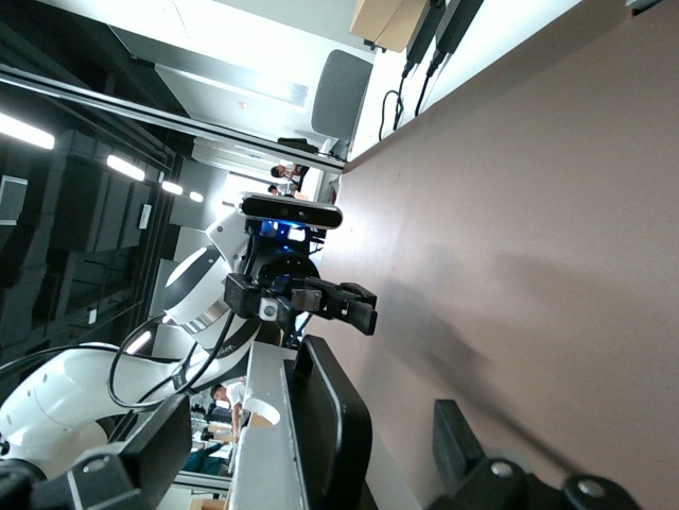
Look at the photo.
Say whether the point at (x=510, y=173) is located less than 800 millimeters from the camera that shot this.
Yep.
Tell me the distance from the viewpoint to the handle at pixel (x=337, y=419). I need it in mm. Number only.
177
What is the distance between the camera and the point at (x=275, y=284)? I need it in mm. Number only.
374
Which has the larger distance to the camera, the point at (x=140, y=370) or the point at (x=511, y=270)?
point at (x=140, y=370)
